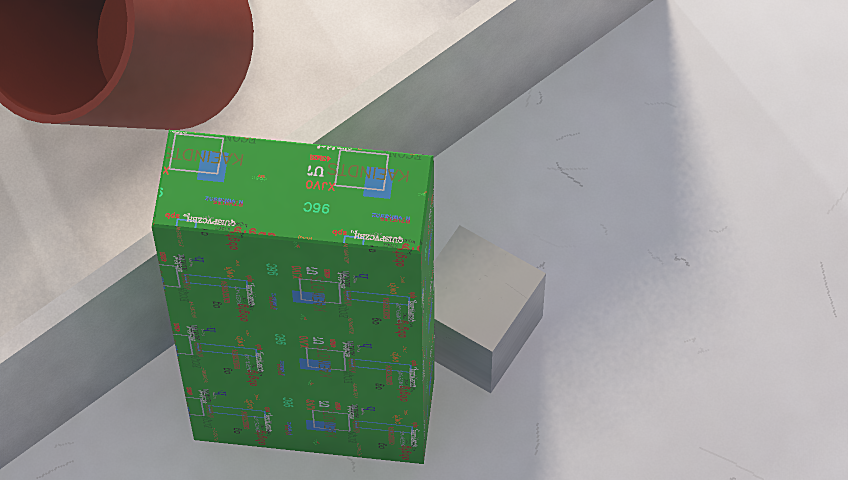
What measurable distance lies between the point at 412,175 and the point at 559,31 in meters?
0.207

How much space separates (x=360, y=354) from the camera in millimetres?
946

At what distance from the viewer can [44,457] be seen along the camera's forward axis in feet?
3.373

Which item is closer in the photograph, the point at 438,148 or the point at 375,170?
the point at 375,170

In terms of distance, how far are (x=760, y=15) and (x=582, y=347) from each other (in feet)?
0.530

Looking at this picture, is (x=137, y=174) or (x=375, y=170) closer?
(x=375, y=170)

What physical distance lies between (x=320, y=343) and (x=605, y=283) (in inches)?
6.18

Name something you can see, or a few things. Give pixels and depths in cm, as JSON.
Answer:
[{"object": "box", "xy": [300, 293], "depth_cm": 90.9}]

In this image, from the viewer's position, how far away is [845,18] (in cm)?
111.1

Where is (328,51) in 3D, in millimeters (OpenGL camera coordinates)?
(-37, 74, -1102)

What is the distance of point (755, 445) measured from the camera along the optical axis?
1029 mm

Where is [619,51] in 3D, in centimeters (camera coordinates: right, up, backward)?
(7.7, 7.4, -110.5)

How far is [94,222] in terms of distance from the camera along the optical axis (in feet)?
3.504

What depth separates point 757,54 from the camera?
1104mm

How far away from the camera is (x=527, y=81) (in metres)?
1.090

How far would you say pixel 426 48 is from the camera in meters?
1.018

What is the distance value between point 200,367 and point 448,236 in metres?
0.138
